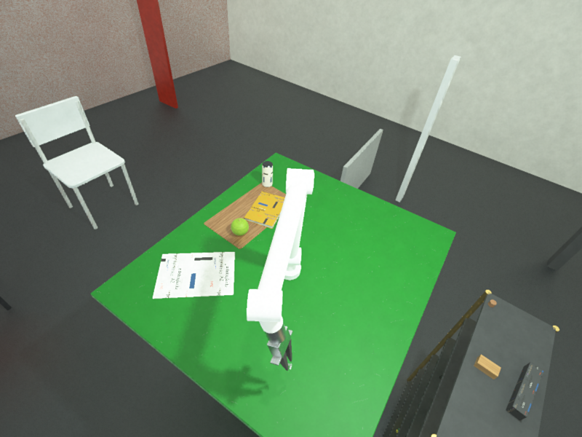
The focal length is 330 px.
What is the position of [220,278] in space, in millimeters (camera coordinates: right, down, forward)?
(-282, 239, 1298)

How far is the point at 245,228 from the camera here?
1424mm

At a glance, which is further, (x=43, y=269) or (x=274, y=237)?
(x=43, y=269)

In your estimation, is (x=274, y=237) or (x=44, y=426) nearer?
(x=274, y=237)

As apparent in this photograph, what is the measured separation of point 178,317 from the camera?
1.172m

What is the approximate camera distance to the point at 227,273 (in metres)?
1.317

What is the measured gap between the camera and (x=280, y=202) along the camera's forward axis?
161.3 cm

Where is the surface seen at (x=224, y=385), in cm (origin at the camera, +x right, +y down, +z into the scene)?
(-20.8, 52.3, 102.2)

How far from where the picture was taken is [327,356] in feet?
3.634

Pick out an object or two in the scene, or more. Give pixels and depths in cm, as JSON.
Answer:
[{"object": "book", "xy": [265, 210], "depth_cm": 156.6}, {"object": "can", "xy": [267, 173], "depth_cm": 164.3}]

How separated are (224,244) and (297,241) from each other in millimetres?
411

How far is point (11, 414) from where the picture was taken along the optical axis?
1722 millimetres

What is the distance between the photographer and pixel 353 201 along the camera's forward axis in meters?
1.680

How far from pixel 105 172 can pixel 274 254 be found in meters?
2.211

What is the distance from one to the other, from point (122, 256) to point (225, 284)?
1.574 m

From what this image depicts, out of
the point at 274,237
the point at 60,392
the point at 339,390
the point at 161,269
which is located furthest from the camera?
the point at 60,392

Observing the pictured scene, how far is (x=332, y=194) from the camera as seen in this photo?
171.0 centimetres

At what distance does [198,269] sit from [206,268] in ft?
0.104
